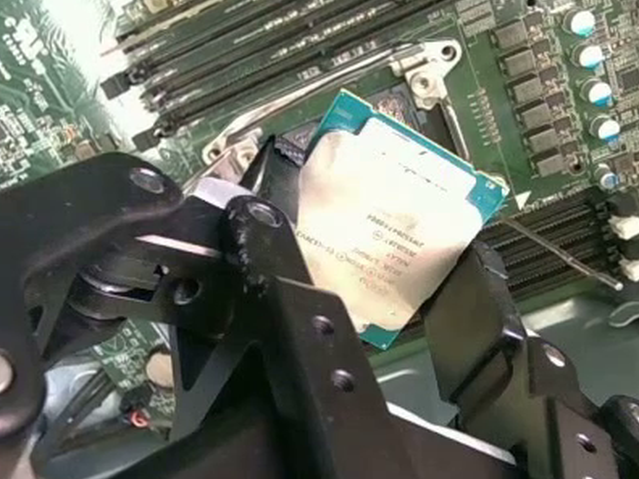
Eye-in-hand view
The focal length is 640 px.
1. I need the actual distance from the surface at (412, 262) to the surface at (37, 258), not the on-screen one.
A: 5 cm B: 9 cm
B
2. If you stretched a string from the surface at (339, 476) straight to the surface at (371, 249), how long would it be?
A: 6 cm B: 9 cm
B
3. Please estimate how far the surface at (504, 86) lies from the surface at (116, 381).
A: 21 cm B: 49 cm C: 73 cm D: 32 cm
A
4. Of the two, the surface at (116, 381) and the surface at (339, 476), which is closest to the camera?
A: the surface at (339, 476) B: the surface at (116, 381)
A
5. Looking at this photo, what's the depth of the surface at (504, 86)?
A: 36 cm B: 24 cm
B
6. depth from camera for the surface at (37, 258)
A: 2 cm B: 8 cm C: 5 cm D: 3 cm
B
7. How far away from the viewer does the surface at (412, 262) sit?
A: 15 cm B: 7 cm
A
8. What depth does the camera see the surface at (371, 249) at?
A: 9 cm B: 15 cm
B
